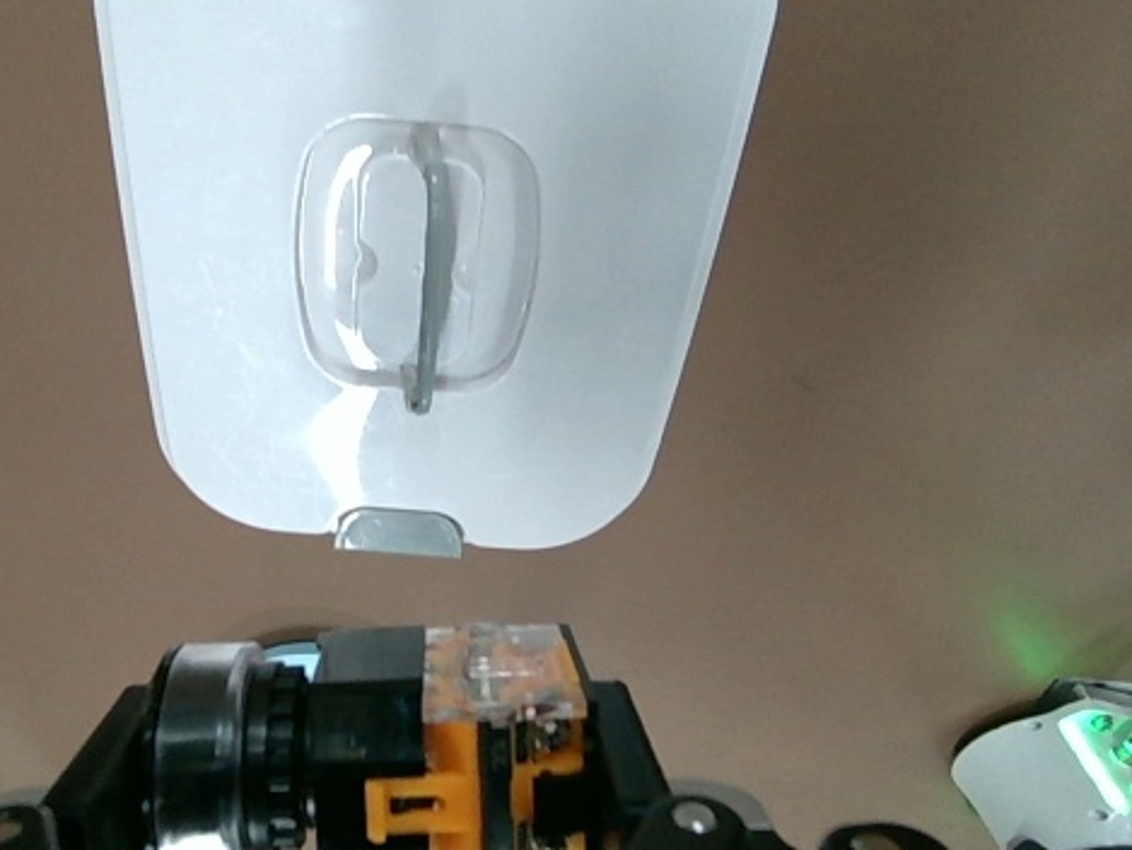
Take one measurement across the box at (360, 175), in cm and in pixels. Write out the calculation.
True size ≈ 23.8 cm
Endpoints: (116, 173), (734, 180)
Size in the image = √((734 - 116)² + (180 - 173)²) = 618 px
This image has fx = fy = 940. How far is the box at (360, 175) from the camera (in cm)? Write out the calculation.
Distance from the camera = focal length × true size / size in the image = 940 × 23.8 / 618 = 36.2 cm
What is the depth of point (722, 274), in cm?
55.3
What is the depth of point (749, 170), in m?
0.516
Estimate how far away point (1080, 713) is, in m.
0.752
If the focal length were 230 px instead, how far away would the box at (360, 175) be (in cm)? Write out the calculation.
Distance from the camera = focal length × true size / size in the image = 230 × 23.8 / 618 = 8.9 cm
